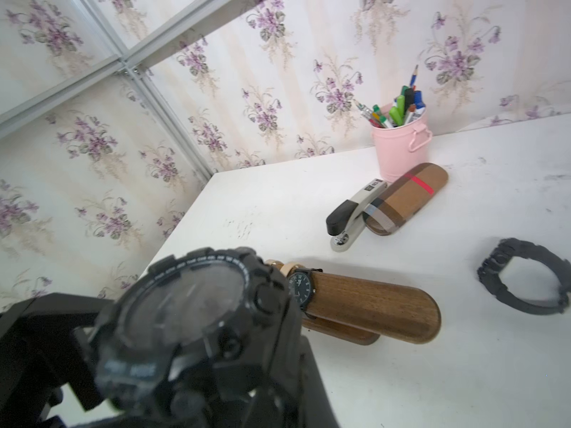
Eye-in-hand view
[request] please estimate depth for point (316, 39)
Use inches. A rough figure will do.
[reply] About 20 inches.
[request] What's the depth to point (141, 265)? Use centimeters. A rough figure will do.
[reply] Roughly 70 centimeters from the viewpoint.
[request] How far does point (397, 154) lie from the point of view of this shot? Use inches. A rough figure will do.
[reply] Approximately 17 inches.
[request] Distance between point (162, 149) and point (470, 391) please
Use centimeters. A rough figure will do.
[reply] Roughly 87 centimeters.
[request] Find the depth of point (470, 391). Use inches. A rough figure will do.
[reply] Close to 10 inches.
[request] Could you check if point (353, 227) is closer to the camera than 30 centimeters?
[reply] No
